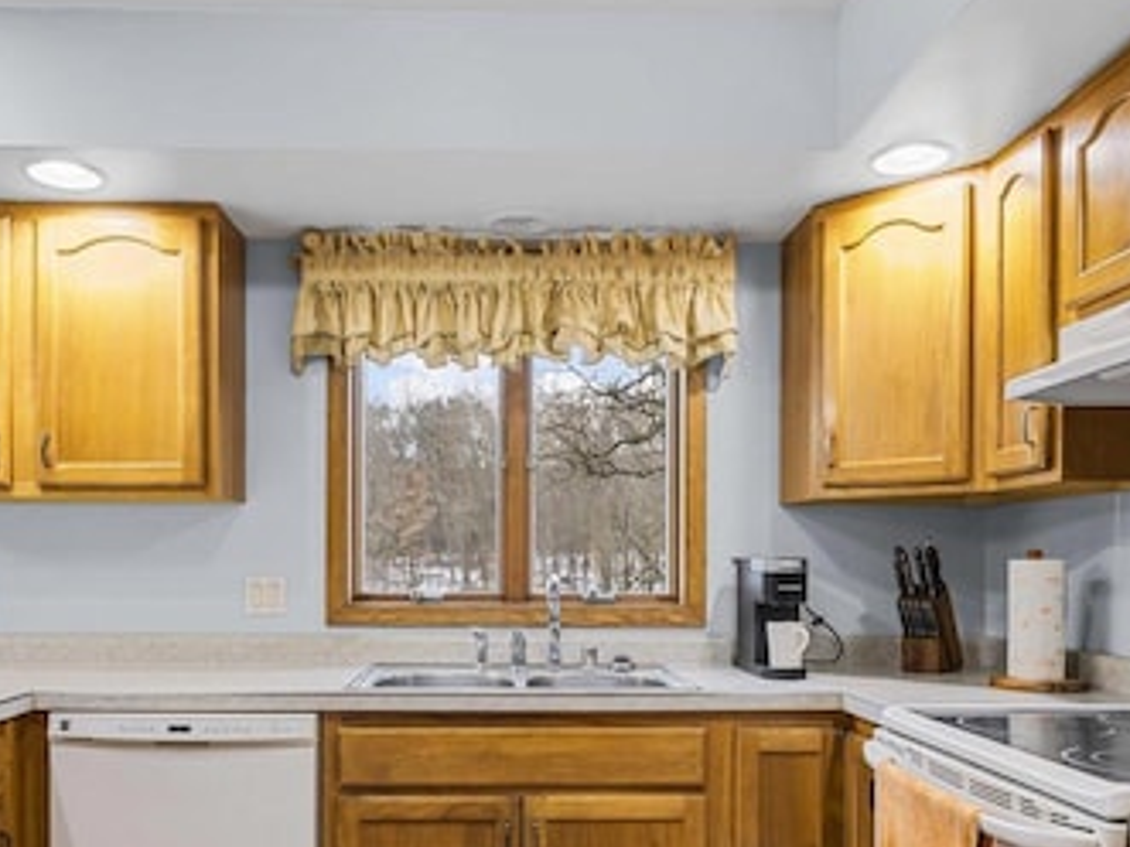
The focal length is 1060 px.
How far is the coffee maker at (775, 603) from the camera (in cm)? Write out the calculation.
Endpoints: (774, 556), (774, 677)
True size ≈ 30.3 cm
Size in pixels = 677 - 556 = 121 px
Distance from the camera = focal length * true size / size in pixels = 1060 * 30.3 / 121 = 265.4 cm
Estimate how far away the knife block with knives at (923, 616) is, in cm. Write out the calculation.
Endpoints: (921, 543), (933, 674)
True size ≈ 34.6 cm
Size in pixels = sqrt((933 - 921)^2 + (674 - 543)^2) = 132 px
Distance from the camera = focal length * true size / size in pixels = 1060 * 34.6 / 132 = 277.8 cm
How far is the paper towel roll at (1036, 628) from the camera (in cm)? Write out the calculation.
Endpoints: (1036, 555), (1036, 685)
True size ≈ 29.8 cm
Size in pixels = 685 - 555 = 130 px
Distance from the camera = focal length * true size / size in pixels = 1060 * 29.8 / 130 = 243.0 cm
